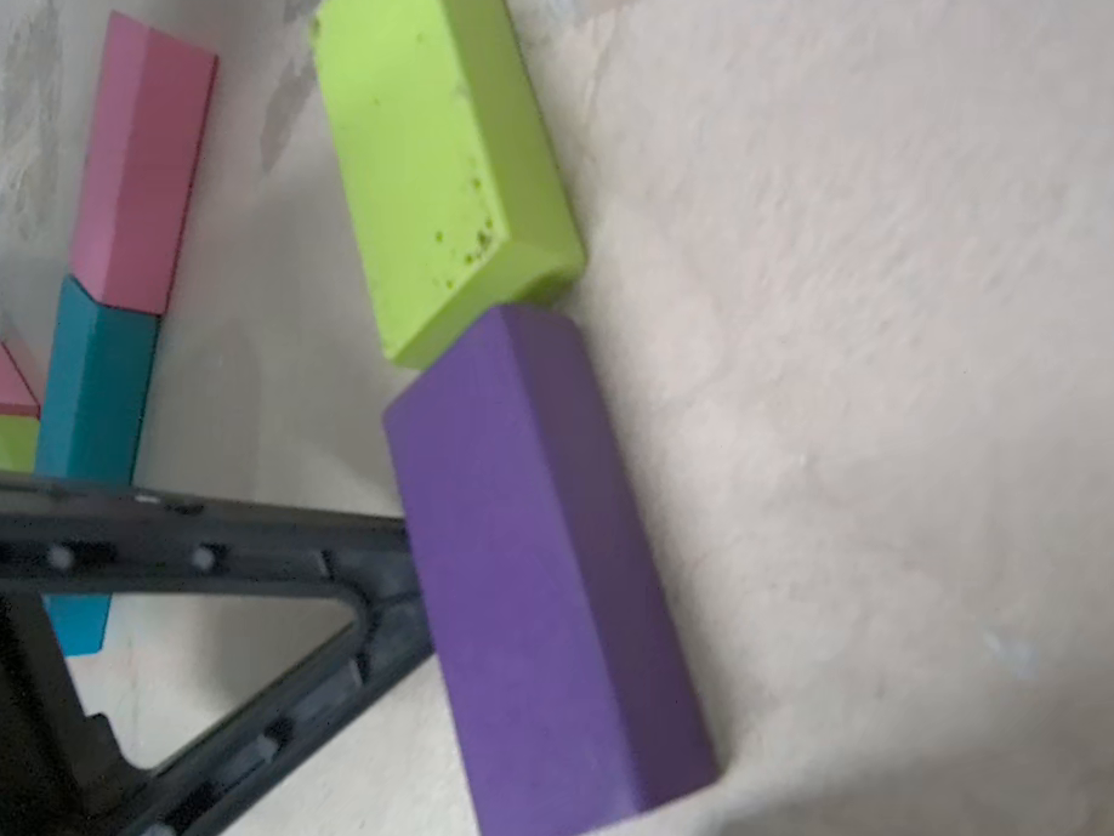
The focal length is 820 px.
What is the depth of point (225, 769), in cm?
12.0
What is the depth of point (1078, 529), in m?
0.075
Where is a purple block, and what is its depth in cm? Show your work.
Position in the image: (580, 728)
Opposite edges: (458, 339), (606, 825)
Size in the image = √((606 − 458)² + (825 − 339)²) = 508 px
Physical size ≈ 5.9 cm
Depth = focal length × physical size / size in the image = 820 × 5.9 / 508 = 9.5 cm
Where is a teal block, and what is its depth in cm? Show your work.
Position in the image: (102, 343)
Opposite edges: (48, 374), (147, 390)
Size in the image = √((147 − 48)² + (390 − 374)²) = 100 px
Physical size ≈ 2.6 cm
Depth = focal length × physical size / size in the image = 820 × 2.6 / 100 = 21.3 cm
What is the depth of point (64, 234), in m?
0.261
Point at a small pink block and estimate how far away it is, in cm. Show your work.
Position in the image: (151, 101)
Opposite edges: (87, 154), (195, 174)
Size in the image = √((195 − 87)² + (174 − 154)²) = 110 px
Physical size ≈ 2.7 cm
Depth = focal length × physical size / size in the image = 820 × 2.7 / 110 = 20.1 cm
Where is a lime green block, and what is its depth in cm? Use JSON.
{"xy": [450, 177], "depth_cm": 11.0}
